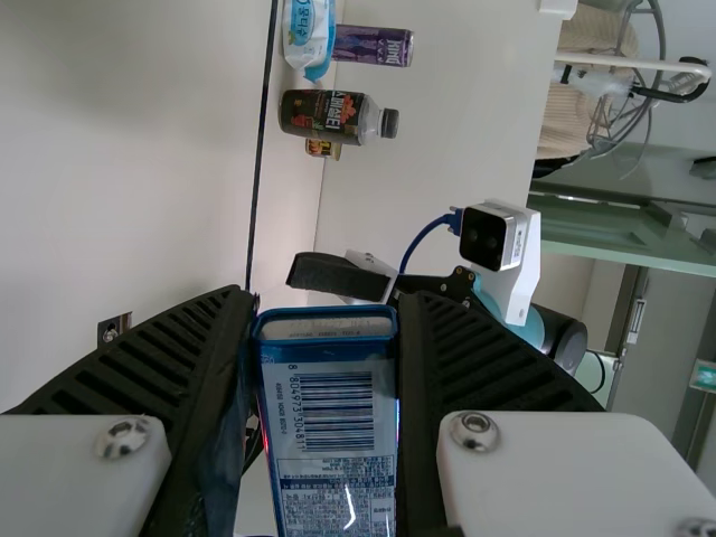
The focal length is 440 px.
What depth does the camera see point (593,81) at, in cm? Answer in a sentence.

Seen from the camera, point (593,81) lies at a depth of 104.1 cm.

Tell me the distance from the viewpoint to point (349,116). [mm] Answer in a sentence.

From where the picture was taken, point (349,116) is about 573 mm away.

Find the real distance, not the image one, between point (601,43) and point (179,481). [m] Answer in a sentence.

A straight line from point (601,43) to point (179,481) would be 1.274 m long.

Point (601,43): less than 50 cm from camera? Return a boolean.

False

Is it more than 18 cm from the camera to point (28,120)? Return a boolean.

True

